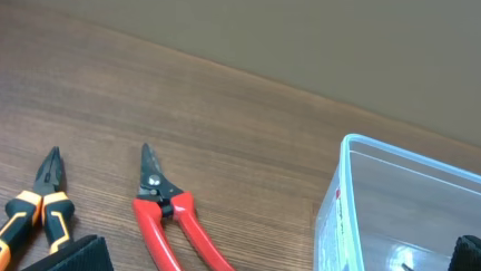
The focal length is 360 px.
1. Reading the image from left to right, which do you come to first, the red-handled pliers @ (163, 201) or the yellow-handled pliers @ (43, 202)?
the yellow-handled pliers
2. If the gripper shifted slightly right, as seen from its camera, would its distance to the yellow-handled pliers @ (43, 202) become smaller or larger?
larger
